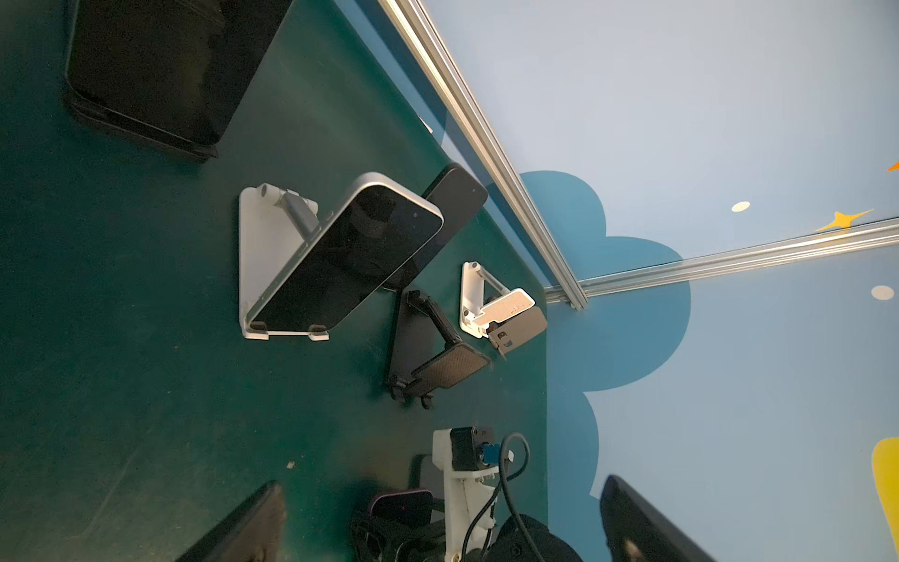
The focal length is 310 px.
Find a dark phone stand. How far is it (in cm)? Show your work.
Pixel: (419, 373)
Edge pixels: (386, 384), (450, 324)
Apparent size = sqrt((450 - 386)^2 + (384 - 324)^2) = 88 px
Physical size ≈ 9.2 cm
Depth = focal length * physical size / apparent size = 310 * 9.2 / 88 = 32.4 cm
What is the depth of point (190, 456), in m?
0.20
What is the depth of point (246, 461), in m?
0.23
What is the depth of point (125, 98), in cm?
17.4
